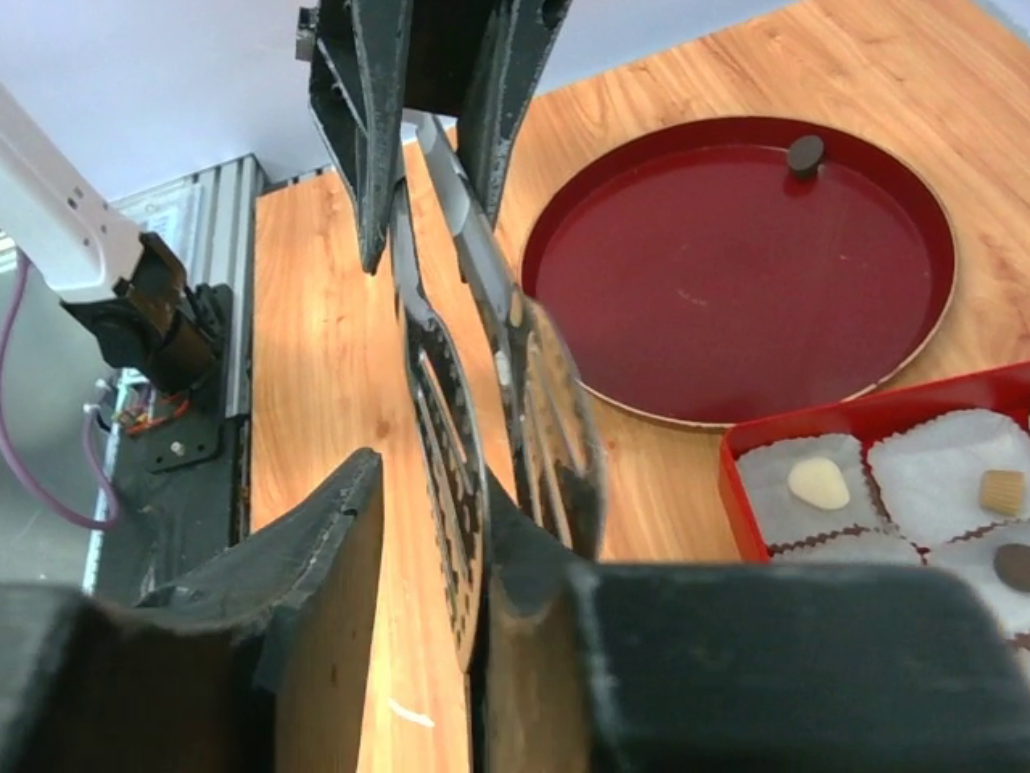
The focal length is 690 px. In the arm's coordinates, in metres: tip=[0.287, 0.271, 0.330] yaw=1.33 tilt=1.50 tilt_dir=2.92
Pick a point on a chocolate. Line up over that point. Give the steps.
Chocolate: at (1022, 567)
Going straight down, the gripper lands at: (575, 718)
Gap right in the image ≈ 0.243 m
Gap up in the image ≈ 0.058 m
Image right, in the arm's axes = (cos(yaw), sin(yaw)) = (cos(1.33), sin(1.33)) = (0.238, 0.971)
Image up, in the arm's axes = (-sin(yaw), cos(yaw)) = (-0.971, 0.238)
Move = gap right × image right + gap up × image up = 0.243 × (0.238, 0.971) + 0.058 × (-0.971, 0.238) = (0.002, 0.250) m
Goal = tip + move = (0.287, 0.271) + (0.002, 0.250) = (0.289, 0.521) m
Distance to move = √(0.002² + 0.250²) = 0.250 m
Lined up before moving (within 0.02 m)? 0.250 ≥ 0.02, so no
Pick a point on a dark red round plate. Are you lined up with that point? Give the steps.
Dark red round plate: at (744, 285)
Going straight down, the gripper lands at: (575, 718)
Gap right in the image ≈ 0.158 m
Gap up in the image ≈ 0.287 m
Image right, in the arm's axes = (cos(yaw), sin(yaw)) = (cos(1.33), sin(1.33)) = (0.238, 0.971)
Image up, in the arm's axes = (-sin(yaw), cos(yaw)) = (-0.971, 0.238)
Move = gap right × image right + gap up × image up = 0.158 × (0.238, 0.971) + 0.287 × (-0.971, 0.238) = (-0.241, 0.222) m
Goal = tip + move = (0.287, 0.271) + (-0.241, 0.222) = (0.046, 0.493) m
Distance to move = √((-0.241)² + 0.222²) = 0.328 m
Lined up (within 0.02 m)? 0.328 ≥ 0.02, so no
